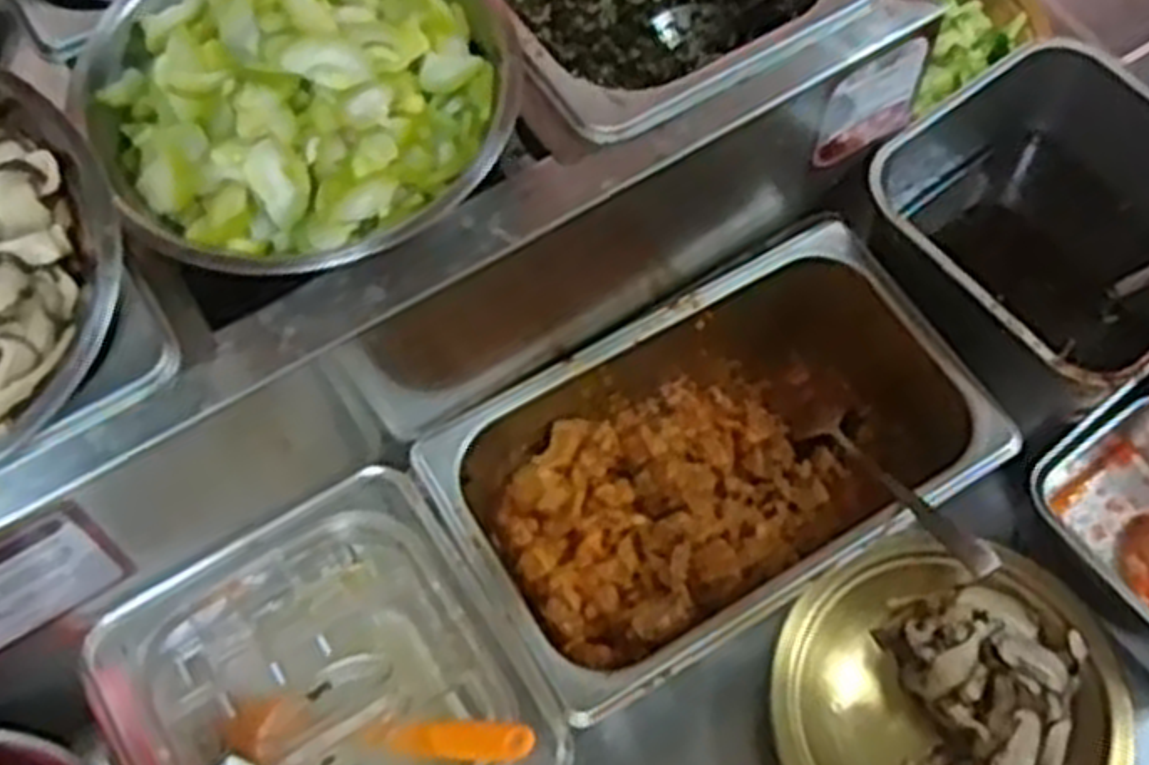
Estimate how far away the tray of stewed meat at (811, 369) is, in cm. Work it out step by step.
Edges: (493, 593), (926, 325)
True size ~ 26.4 cm
Size in pixels = sqrt((926 - 493)**2 + (593 - 325)**2) = 509 px
Focal length ~ 1290 px
Distance from the camera = focal length * true size / size in pixels = 1290 * 26.4 / 509 = 66.9 cm
